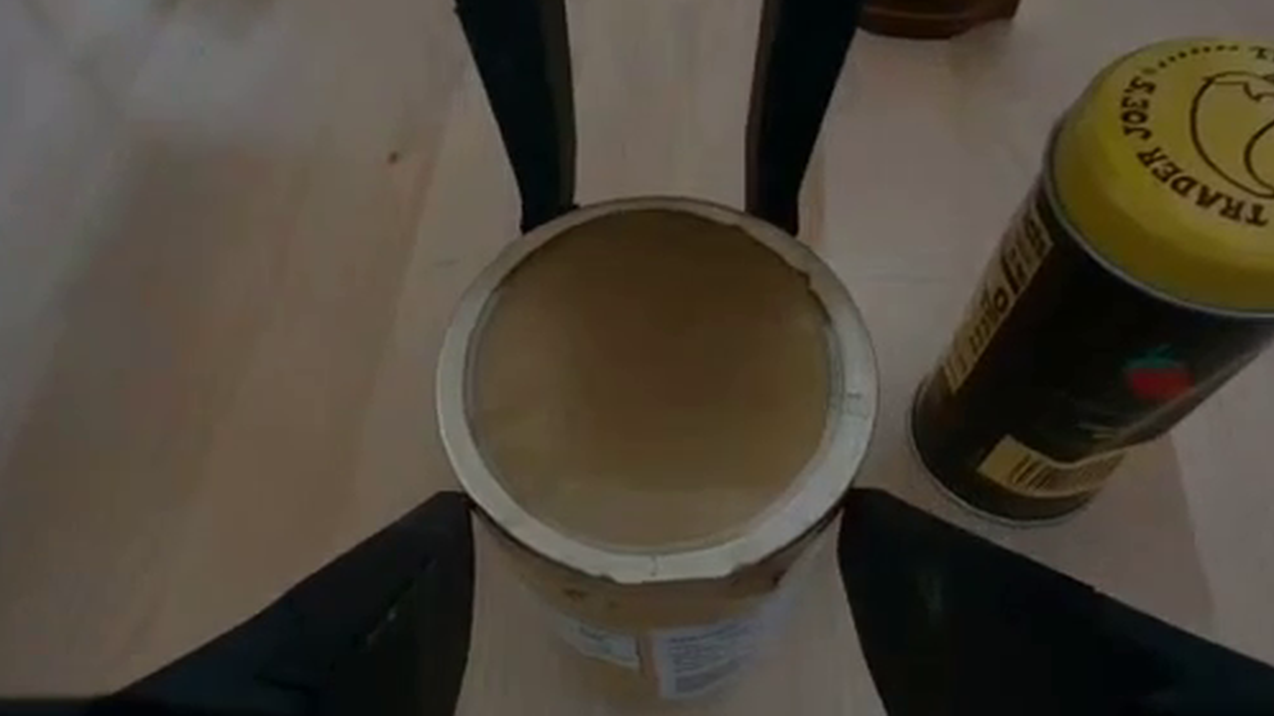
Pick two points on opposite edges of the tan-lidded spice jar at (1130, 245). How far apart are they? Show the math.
Physical size ≈ 4.9 cm
Endpoints: (1052, 143), (1230, 374)
Size in pixels = √((1230 - 1052)² + (374 - 143)²) = 292 px
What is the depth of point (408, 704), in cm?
7.7
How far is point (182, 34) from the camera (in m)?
0.332
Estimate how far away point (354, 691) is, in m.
0.064
